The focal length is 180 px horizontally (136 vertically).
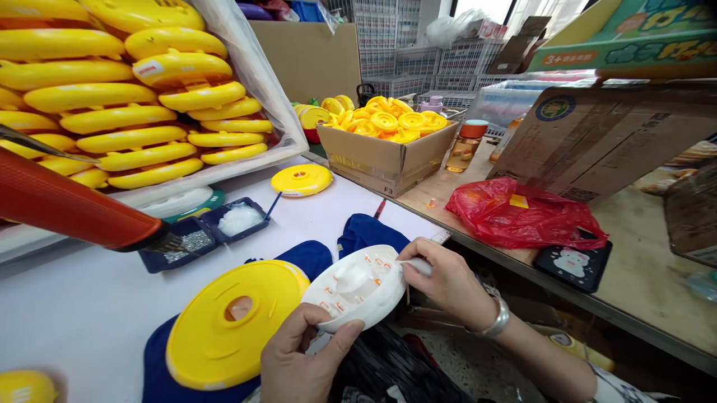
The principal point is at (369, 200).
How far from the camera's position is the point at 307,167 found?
1.842 feet

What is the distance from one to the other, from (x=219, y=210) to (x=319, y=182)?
0.26 metres

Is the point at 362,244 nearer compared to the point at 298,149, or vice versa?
the point at 362,244

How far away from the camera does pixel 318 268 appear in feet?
1.08

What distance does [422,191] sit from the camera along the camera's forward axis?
0.51 m

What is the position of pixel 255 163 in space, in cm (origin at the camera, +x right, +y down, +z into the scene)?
(-32.0, -14.0, 49.6)

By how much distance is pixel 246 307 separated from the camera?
257 millimetres

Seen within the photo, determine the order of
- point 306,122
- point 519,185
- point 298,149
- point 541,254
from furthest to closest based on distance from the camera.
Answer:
1. point 306,122
2. point 298,149
3. point 519,185
4. point 541,254

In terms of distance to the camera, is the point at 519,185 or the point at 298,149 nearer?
the point at 519,185

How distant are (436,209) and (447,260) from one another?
287mm

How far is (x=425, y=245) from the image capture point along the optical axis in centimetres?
20.1

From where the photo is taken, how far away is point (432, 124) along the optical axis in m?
0.42

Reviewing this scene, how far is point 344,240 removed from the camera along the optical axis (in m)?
0.38

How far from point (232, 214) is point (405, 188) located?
0.44m

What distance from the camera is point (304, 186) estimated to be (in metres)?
0.52

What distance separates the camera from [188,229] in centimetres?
40.9

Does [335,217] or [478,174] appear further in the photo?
[478,174]

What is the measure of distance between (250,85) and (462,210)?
654mm

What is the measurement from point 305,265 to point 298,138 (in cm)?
48.9

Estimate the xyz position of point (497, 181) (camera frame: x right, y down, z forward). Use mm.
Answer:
(275, -55, 379)

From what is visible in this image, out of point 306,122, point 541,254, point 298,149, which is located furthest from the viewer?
point 306,122

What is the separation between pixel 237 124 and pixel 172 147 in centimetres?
16.8

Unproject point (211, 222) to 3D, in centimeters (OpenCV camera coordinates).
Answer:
(-36.3, 6.5, 40.5)
